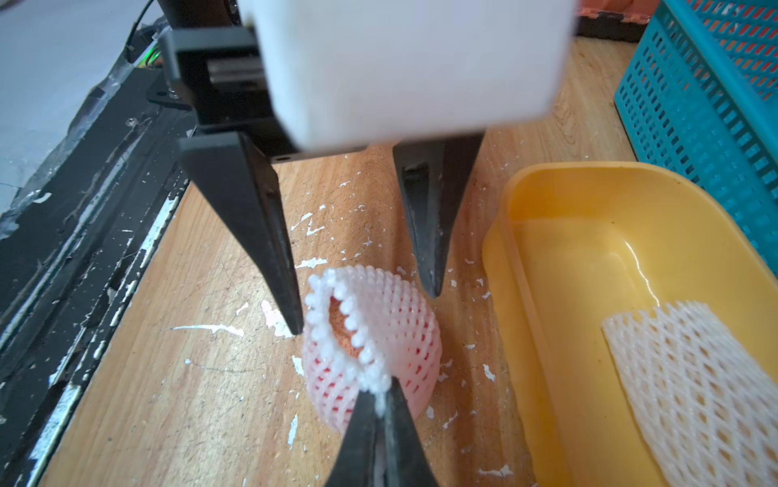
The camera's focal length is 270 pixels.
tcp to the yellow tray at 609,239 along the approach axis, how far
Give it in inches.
6.3
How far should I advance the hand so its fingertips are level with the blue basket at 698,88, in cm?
18.9
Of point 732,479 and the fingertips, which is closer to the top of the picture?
the fingertips
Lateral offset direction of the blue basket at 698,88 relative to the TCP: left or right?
right
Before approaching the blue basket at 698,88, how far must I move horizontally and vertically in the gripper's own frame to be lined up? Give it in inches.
10.1 right, 3.5 up
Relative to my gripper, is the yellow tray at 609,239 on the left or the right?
right
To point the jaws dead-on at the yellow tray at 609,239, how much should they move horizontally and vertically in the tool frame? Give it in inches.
8.1 right, 1.0 down
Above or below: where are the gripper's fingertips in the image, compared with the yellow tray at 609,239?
below
